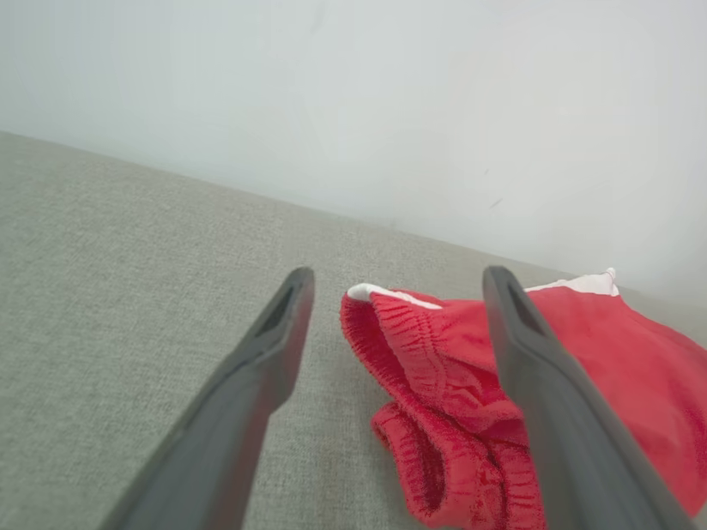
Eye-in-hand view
**Question:** Would the point at (45, 438) be farther from the viewpoint than the point at (359, 69)? True or false?
**Answer:** false

**Question:** In this image, which is closer: the point at (500, 50) or the point at (244, 461)?
**Answer:** point at (244, 461)

**Question:** Distance of the point at (701, 183) from the lens, in centimetres?
**Answer:** 51.1

**Question:** Quick one: depth of the point at (212, 89), in centimetres?
**Answer:** 45.6

**Question:** Camera distance of the point at (294, 439), in centimetres?
**Answer:** 17.7

**Question:** Length of the straight line joining the point at (701, 183) and the point at (294, 439), in centimetres?
**Answer:** 62.8

